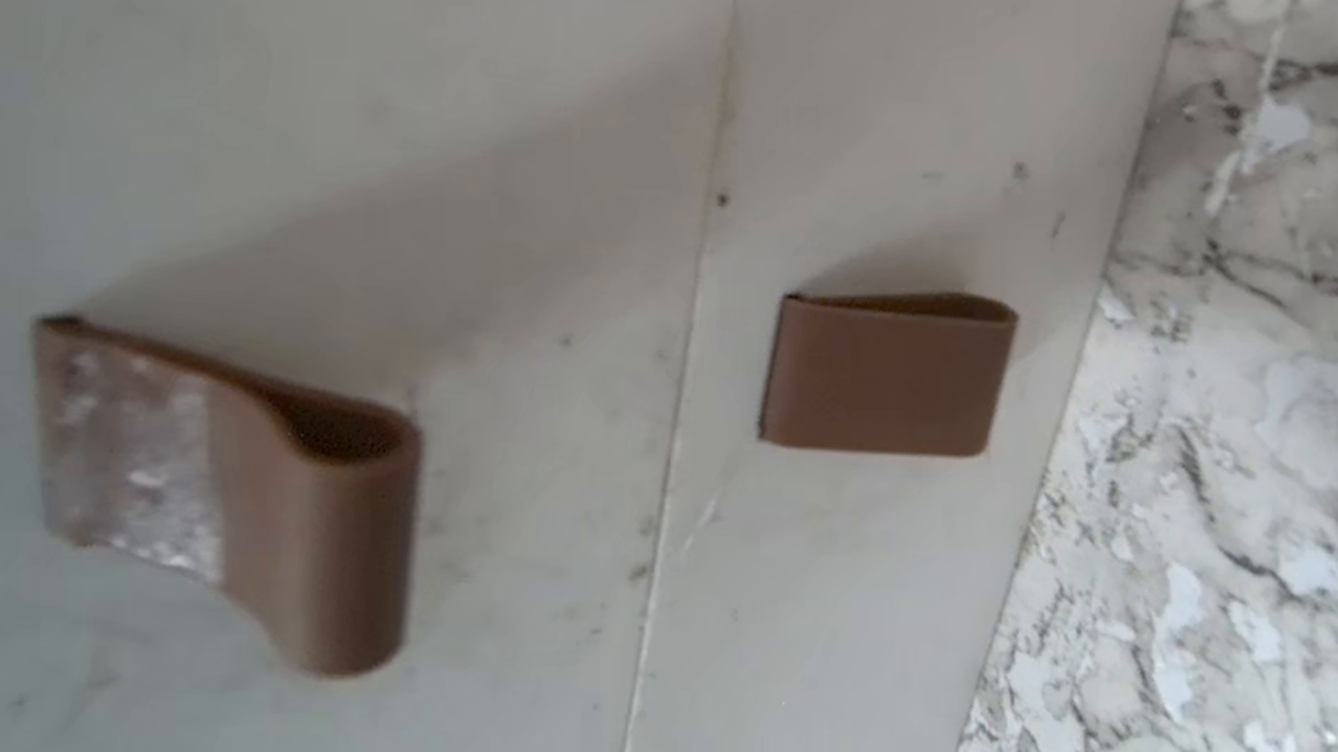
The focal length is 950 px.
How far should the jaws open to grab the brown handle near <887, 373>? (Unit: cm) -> 2.2
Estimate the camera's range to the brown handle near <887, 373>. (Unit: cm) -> 13.0
